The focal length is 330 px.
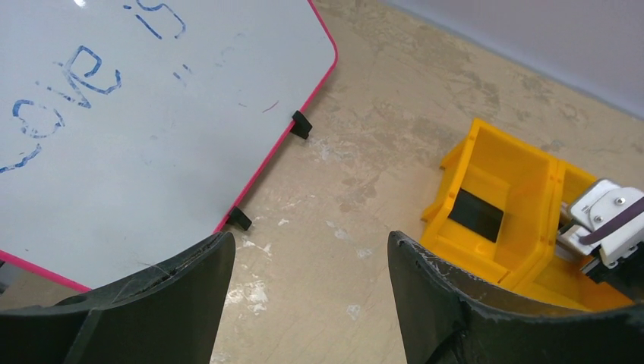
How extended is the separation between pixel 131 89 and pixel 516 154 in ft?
1.468

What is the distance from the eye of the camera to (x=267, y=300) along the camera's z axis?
362mm

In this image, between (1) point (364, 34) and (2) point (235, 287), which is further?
(1) point (364, 34)

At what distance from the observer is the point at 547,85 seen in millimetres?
586

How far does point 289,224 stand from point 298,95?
169 millimetres

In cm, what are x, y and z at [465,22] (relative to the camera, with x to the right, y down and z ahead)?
(26.0, -30.7, 60.9)

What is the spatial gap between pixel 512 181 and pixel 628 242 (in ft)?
0.708

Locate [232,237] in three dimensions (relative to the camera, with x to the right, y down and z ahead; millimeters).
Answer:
(-43, 24, 146)

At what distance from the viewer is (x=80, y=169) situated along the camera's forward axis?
0.872 feet

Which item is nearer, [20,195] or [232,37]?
[20,195]

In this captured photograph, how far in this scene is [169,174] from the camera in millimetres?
317

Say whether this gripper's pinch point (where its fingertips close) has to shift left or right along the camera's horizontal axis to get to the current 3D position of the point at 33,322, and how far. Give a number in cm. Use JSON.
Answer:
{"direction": "left", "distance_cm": 3.4}

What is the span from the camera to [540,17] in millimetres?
552

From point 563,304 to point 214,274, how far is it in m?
0.420

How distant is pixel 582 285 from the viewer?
0.423 metres

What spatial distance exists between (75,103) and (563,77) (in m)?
0.758

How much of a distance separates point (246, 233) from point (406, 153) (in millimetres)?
250

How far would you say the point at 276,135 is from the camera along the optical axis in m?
0.408

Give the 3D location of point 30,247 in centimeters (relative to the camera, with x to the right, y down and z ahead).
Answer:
(-22.7, 4.8, 24.7)

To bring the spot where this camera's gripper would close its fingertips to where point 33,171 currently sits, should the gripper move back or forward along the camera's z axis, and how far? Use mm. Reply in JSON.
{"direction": "forward", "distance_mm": 97}

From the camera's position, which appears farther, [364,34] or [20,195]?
[364,34]

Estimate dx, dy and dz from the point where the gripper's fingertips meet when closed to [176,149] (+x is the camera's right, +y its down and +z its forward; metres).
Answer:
(-0.140, -0.060, 0.172)

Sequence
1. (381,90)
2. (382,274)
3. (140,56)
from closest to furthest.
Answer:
(140,56)
(382,274)
(381,90)

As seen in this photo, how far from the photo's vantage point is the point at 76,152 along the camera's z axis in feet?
0.862

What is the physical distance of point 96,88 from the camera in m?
0.269

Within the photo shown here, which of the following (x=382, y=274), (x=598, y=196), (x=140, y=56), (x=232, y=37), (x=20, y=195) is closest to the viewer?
(x=20, y=195)

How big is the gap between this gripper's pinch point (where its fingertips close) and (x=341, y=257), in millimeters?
256
